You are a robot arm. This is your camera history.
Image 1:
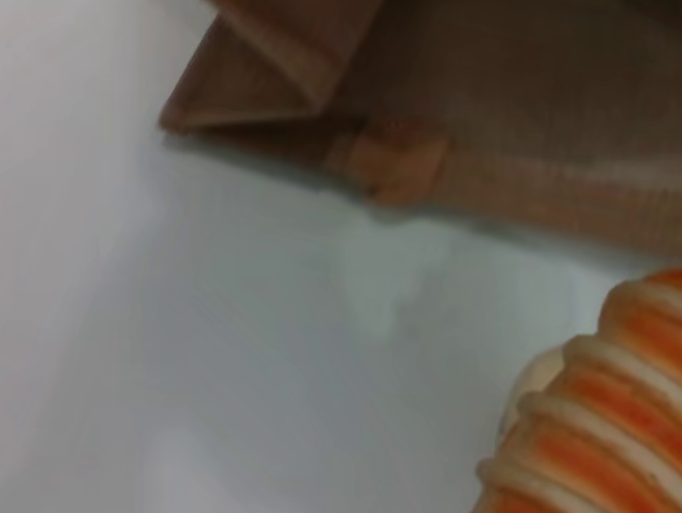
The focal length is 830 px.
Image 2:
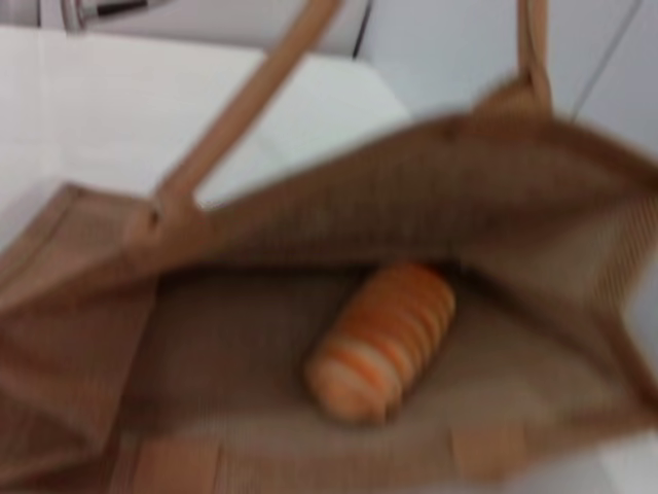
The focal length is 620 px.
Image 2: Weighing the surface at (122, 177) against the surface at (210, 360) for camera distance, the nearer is the surface at (210, 360).
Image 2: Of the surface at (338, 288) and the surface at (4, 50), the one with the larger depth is the surface at (4, 50).
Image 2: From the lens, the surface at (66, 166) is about five hundred millimetres away.
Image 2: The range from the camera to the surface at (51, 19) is six hundred eighty-five millimetres.
